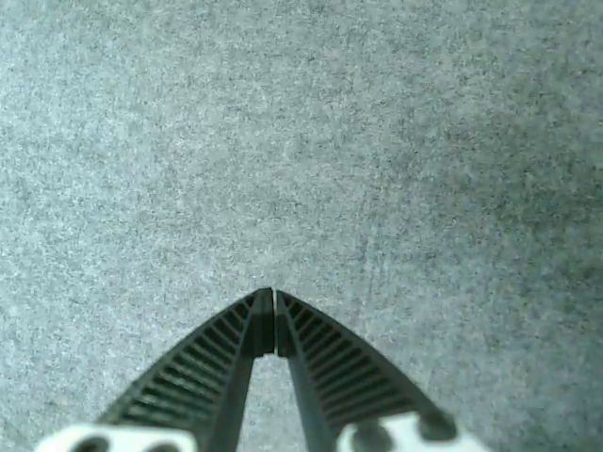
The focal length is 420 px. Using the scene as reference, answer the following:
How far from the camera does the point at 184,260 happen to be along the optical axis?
0.32 metres

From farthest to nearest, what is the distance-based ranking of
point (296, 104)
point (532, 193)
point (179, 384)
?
point (296, 104)
point (532, 193)
point (179, 384)

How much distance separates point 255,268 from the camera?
0.30 m

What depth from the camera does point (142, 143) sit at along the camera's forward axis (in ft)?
1.07

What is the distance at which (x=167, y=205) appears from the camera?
1.050 feet

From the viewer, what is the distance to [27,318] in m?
0.34

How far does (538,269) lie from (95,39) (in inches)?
14.42

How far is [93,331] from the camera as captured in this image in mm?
327

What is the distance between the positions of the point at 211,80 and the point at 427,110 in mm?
158

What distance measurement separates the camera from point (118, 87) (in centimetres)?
33.4

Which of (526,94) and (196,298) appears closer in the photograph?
(526,94)

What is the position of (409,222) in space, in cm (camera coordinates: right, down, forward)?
(7.3, -0.3, 28.3)

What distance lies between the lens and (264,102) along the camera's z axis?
30.9cm

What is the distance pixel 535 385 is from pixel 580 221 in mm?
104

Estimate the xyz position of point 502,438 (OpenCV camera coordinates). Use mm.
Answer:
(125, 130, 263)

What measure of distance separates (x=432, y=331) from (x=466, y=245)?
60mm

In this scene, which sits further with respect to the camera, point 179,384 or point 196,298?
point 196,298

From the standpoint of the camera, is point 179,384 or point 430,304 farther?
point 430,304

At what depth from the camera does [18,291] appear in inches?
13.52

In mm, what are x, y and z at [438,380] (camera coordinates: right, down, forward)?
(89, 98, 273)

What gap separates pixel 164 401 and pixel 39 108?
352 mm

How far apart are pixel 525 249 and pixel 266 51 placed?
0.730ft

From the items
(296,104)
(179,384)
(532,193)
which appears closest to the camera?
(179,384)
